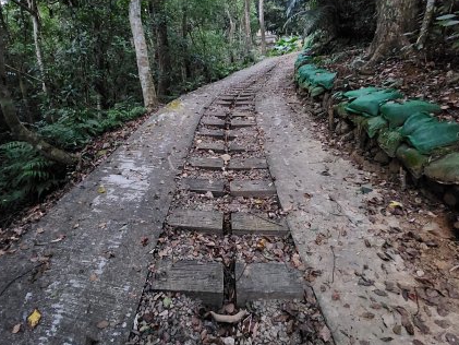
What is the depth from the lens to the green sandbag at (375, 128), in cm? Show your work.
Edge pixels: (367, 136), (386, 121)
Physical size across the line of sight ≈ 24.5 cm
Apparent size = √((386 - 367)² + (136 - 121)²) = 24 px
Focal length ≈ 310 px
Depth = focal length · physical size / apparent size = 310 · 24.5 / 24 = 316.5 cm
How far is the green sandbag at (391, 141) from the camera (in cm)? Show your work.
Edge pixels: (398, 131), (387, 156)
Physical size across the line of sight ≈ 24.4 cm
Apparent size = √((398 - 387)² + (156 - 131)²) = 27 px
Depth = focal length · physical size / apparent size = 310 · 24.4 / 27 = 280.1 cm
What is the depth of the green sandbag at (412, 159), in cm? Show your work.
Edge pixels: (395, 152), (424, 169)
Physical size across the line of sight ≈ 27.1 cm
Apparent size = √((424 - 395)² + (169 - 152)²) = 34 px
Depth = focal length · physical size / apparent size = 310 · 27.1 / 34 = 247.1 cm
